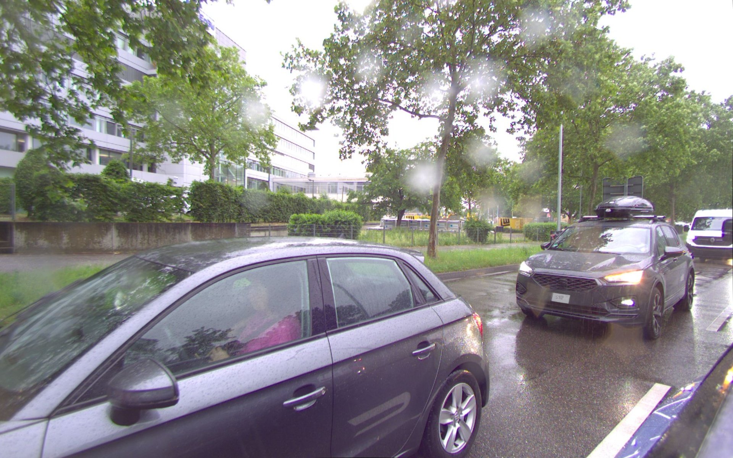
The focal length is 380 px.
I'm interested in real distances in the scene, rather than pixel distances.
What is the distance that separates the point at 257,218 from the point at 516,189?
61.4 ft

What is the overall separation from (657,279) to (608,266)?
28.0 inches

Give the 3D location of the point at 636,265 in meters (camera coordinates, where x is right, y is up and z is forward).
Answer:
(3.67, -0.52, 5.06)

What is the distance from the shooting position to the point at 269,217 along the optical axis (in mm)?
23437

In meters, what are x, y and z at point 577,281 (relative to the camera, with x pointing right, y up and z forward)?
(2.97, -0.75, 5.22)

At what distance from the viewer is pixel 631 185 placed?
93.3ft

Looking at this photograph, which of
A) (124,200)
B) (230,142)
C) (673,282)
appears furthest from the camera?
(230,142)

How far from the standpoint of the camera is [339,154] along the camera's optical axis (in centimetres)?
1439

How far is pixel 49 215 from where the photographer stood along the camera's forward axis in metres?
13.9

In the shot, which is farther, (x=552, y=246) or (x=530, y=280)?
(x=552, y=246)

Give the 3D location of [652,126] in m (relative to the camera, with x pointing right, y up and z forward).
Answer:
(15.28, 4.94, 19.90)

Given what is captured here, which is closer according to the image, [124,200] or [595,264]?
[595,264]

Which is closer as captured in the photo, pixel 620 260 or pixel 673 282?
pixel 620 260

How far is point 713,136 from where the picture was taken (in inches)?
1386

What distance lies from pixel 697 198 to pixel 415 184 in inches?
1416

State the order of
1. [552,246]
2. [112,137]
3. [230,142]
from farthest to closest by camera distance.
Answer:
[112,137] → [230,142] → [552,246]

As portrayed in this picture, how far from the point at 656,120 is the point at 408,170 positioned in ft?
61.5

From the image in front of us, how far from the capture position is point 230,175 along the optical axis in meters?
62.7

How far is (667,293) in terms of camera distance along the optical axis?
17.9ft

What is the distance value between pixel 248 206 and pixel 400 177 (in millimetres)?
18834

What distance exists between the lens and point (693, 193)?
43677 mm

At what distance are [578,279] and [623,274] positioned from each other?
55 cm

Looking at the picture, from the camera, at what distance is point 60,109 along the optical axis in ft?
24.7
